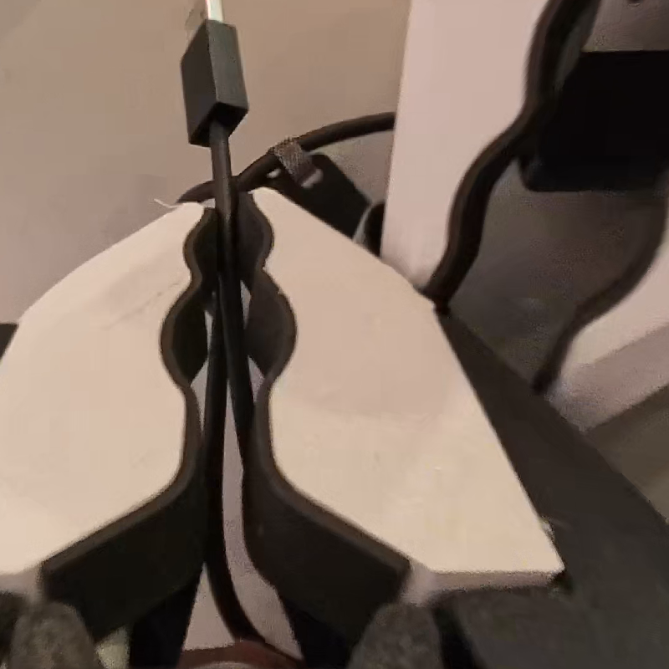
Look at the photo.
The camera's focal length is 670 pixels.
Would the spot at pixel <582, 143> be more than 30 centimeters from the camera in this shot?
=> No.
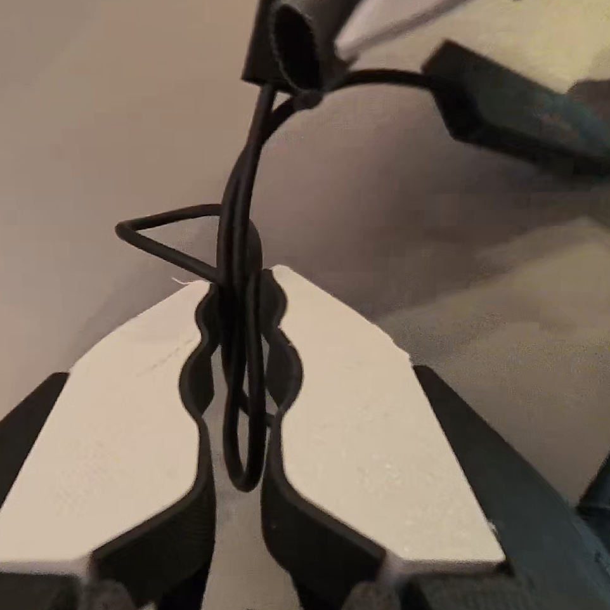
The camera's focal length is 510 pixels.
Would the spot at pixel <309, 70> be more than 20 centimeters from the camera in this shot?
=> No.
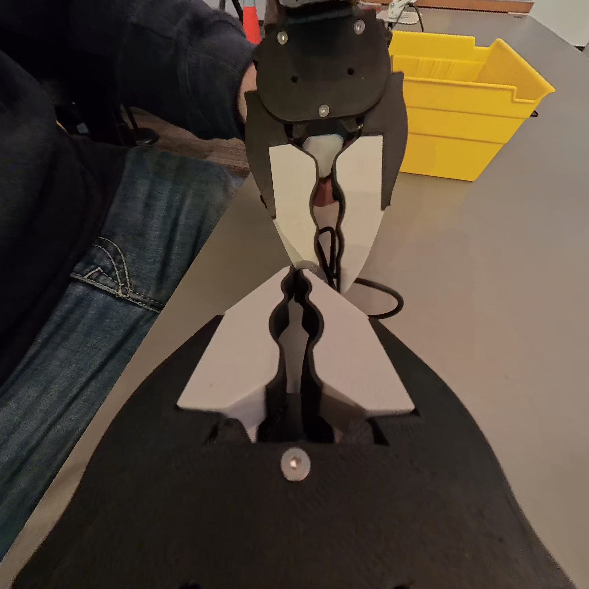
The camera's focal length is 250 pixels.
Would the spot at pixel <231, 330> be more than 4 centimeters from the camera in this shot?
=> Yes.
